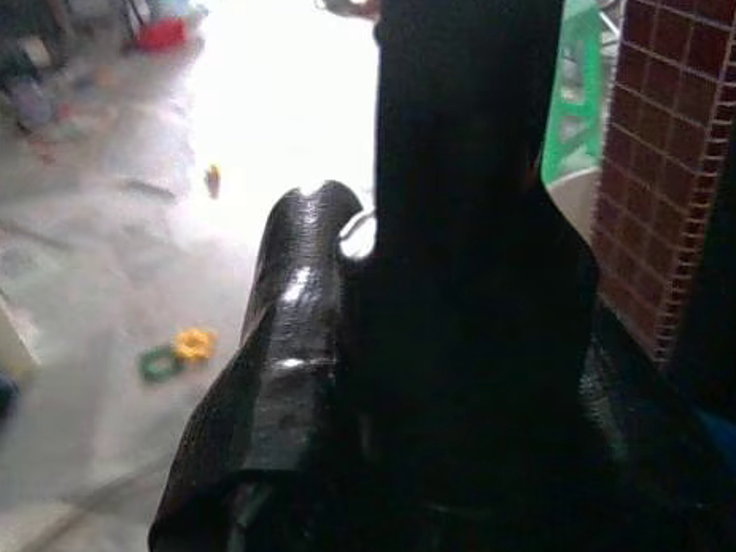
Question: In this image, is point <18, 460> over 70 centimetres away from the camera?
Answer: Yes

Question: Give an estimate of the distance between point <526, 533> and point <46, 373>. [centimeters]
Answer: 110.4

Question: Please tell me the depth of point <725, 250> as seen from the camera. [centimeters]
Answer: 58.9

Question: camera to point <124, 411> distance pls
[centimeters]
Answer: 96.5

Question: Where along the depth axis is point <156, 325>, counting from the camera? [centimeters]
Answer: 108.7

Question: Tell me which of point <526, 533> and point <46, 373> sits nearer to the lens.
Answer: point <526, 533>

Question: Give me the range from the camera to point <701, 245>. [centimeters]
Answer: 58.3

